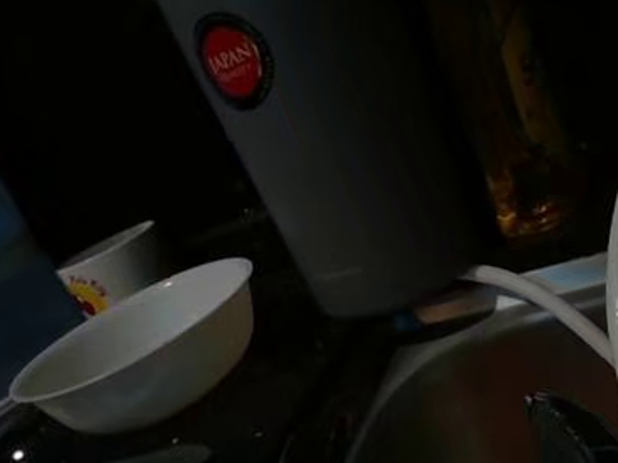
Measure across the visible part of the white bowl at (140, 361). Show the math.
Real size ≈ 12.7 cm
Opposite edges: (47, 413), (250, 300)
Size in pixels = sqrt((250 - 47)^2 + (413 - 300)^2) = 232 px
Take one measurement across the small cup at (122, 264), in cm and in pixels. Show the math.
Real size ≈ 7.7 cm
Opposite edges: (71, 293), (157, 245)
Size in pixels = sqrt((157 - 71)^2 + (293 - 245)^2) = 98 px
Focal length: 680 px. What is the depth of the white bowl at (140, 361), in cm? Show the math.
Depth = focal length * real size / size in pixels = 680 * 12.7 / 232 = 37.2 cm
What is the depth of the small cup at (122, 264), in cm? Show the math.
Depth = focal length * real size / size in pixels = 680 * 7.7 / 98 = 53.4 cm
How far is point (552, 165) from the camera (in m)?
0.41
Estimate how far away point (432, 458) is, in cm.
39.2
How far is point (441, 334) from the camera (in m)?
0.41
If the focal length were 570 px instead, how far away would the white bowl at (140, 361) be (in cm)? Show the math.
Depth = focal length * real size / size in pixels = 570 * 12.7 / 232 = 31.2 cm
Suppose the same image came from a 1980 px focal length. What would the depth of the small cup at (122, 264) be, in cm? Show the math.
Depth = focal length * real size / size in pixels = 1980 * 7.7 / 98 = 155.6 cm
